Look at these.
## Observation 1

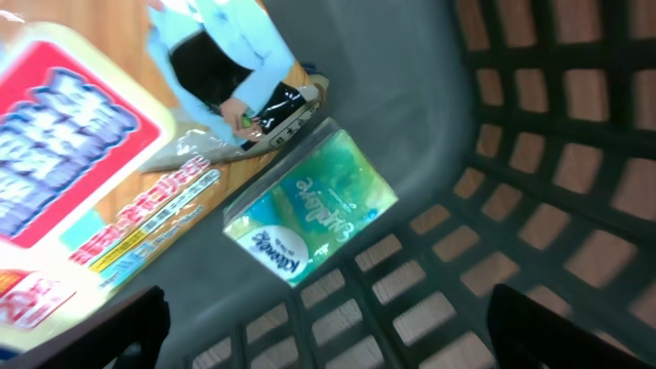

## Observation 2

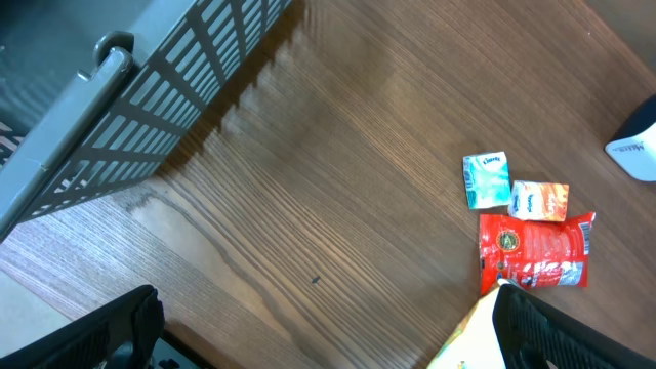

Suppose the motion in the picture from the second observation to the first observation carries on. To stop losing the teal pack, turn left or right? Left.
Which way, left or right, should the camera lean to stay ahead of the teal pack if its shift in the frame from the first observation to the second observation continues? Right.
